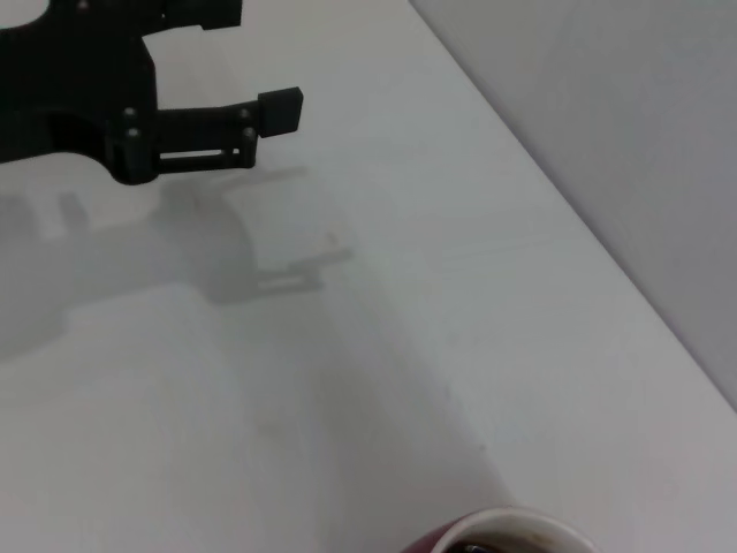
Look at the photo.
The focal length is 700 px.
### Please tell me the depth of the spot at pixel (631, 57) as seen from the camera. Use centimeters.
39.3

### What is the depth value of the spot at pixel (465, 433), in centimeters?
34.9

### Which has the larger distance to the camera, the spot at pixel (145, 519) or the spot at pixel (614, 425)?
spot at pixel (614, 425)

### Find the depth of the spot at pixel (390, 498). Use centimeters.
32.0

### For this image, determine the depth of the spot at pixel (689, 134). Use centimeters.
37.3

